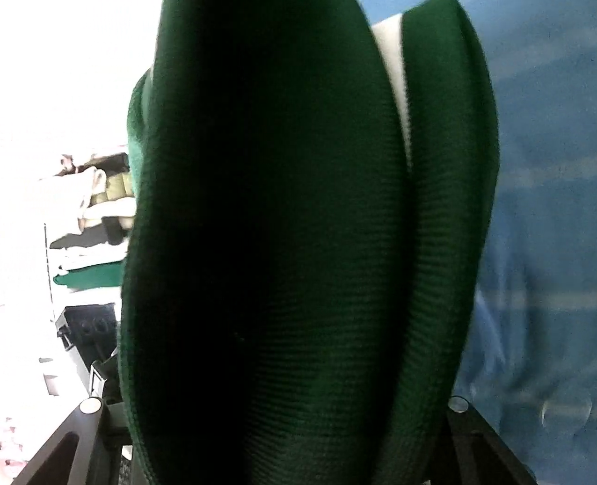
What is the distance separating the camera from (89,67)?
84.4 centimetres

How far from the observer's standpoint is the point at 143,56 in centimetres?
92.6

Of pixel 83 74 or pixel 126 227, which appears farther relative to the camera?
pixel 126 227

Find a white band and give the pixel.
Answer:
(391, 56)

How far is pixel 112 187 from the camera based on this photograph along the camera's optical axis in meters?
1.641

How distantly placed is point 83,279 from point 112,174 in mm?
765

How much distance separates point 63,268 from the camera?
151.7 cm

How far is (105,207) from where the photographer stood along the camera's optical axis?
160.1 cm

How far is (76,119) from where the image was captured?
1147 mm

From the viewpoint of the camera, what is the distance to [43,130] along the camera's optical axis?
1.080m

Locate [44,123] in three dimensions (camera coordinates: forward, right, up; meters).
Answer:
(1.033, -1.385, 0.697)

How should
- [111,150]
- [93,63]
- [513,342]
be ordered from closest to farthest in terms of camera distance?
[513,342] → [93,63] → [111,150]

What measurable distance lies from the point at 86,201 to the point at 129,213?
36.9 centimetres

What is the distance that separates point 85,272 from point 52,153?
2.826ft

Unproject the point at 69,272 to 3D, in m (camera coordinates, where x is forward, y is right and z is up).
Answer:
(1.495, -1.542, -0.187)

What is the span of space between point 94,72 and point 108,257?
1.195 metres

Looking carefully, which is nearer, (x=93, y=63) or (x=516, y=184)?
(x=516, y=184)

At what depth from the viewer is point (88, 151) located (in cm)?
150.2
